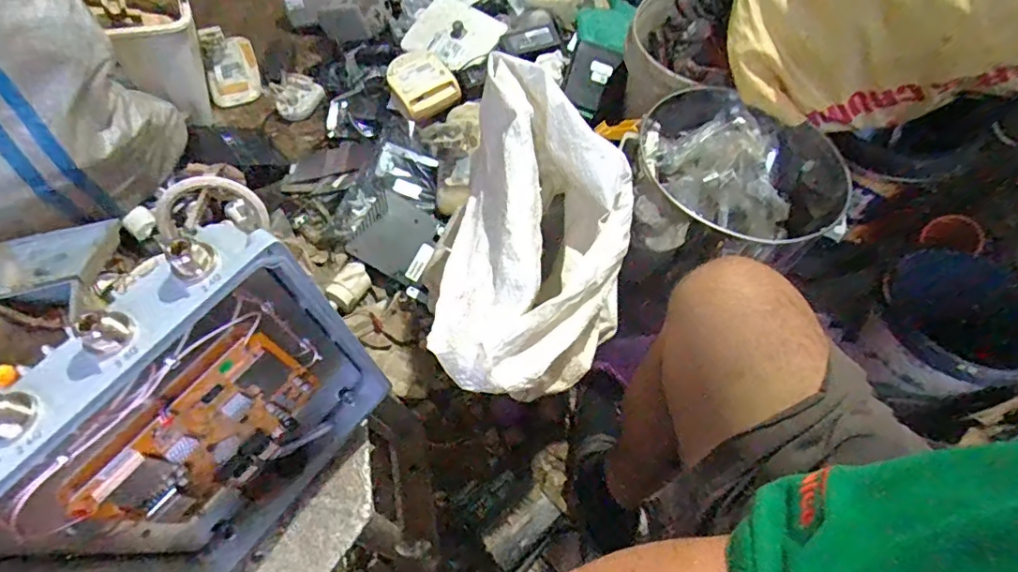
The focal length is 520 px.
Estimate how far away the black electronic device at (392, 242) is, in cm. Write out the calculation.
Edges: (413, 204), (375, 269)
Actual size ≈ 14.8 cm
Apparent size = √((413 - 375)² + (269 - 204)²) = 75 px
Depth = focal length · actual size / apparent size = 520 · 14.8 / 75 = 102.6 cm
